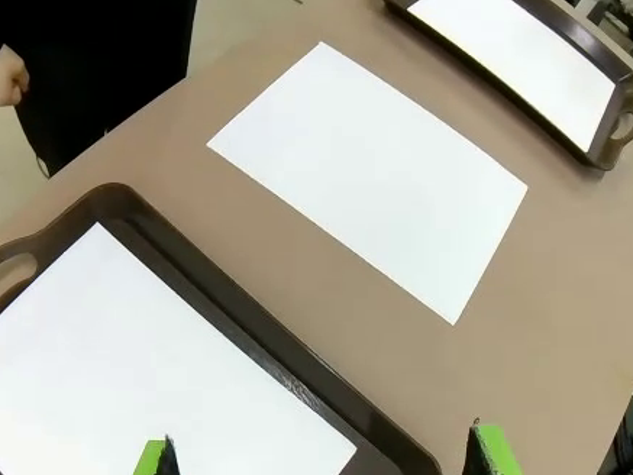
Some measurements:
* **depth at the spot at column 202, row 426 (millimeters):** 383
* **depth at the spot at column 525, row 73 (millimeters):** 663
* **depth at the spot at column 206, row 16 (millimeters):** 1626
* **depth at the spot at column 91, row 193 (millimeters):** 440
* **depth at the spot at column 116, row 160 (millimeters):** 483
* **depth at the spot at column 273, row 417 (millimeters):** 403
